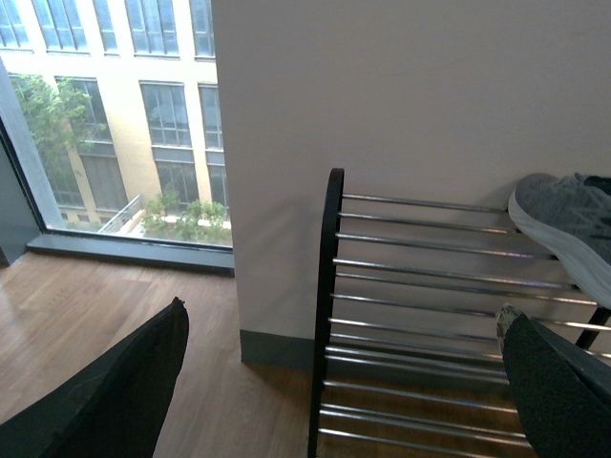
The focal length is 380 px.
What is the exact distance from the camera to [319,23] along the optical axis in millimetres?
475

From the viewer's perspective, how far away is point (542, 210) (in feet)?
1.59

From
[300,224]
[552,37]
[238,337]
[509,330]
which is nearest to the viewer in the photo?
[509,330]

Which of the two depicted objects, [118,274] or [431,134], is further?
[118,274]

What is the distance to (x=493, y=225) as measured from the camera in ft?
1.90

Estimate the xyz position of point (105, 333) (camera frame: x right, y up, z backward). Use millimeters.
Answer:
(-541, -266, -1025)

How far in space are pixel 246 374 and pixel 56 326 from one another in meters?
0.58

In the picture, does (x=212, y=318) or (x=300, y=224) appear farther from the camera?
(x=212, y=318)

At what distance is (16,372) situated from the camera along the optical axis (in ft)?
3.01

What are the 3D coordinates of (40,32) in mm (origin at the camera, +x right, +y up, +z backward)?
(-653, 499, -933)

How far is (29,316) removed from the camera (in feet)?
3.56

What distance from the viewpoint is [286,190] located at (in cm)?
62.4

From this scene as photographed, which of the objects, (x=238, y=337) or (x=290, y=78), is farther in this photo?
(x=238, y=337)

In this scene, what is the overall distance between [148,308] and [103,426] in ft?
3.73

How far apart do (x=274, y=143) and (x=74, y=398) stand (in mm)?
545

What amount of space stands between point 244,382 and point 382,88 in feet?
2.26

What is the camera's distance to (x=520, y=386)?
0.09 m

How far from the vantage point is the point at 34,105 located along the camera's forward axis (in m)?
1.06

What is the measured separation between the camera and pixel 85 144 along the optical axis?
1.12 meters

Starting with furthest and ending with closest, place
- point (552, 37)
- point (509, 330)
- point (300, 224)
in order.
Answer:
1. point (300, 224)
2. point (552, 37)
3. point (509, 330)

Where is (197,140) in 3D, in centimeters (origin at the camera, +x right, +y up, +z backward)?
(-29.7, 25.9, -104.5)

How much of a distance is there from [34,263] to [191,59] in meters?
0.92

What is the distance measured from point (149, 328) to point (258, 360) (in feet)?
2.79
